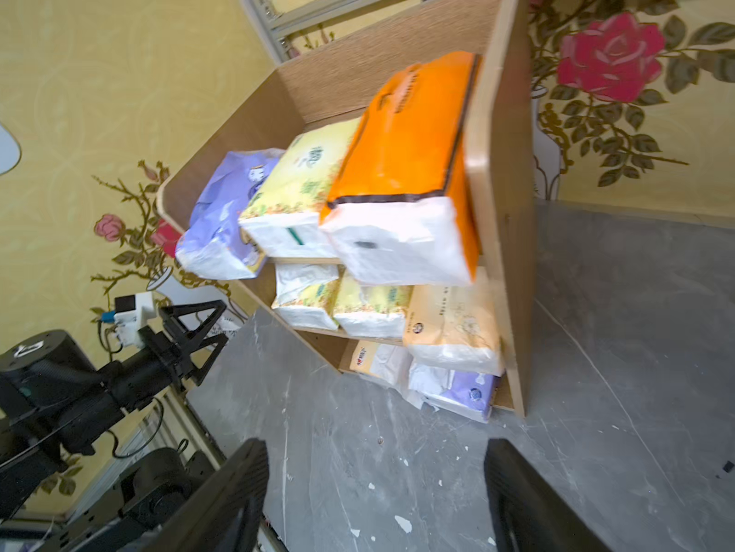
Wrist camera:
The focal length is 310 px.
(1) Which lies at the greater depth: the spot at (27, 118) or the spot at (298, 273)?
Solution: spot at (27, 118)
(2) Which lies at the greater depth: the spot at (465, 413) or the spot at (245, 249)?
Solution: spot at (465, 413)
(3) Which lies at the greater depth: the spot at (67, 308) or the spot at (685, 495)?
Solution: spot at (67, 308)
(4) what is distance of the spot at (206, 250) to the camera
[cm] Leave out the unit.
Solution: 27.1
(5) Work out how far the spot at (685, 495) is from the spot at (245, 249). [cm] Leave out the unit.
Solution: 51.2
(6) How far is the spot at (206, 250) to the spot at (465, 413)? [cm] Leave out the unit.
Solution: 36.4
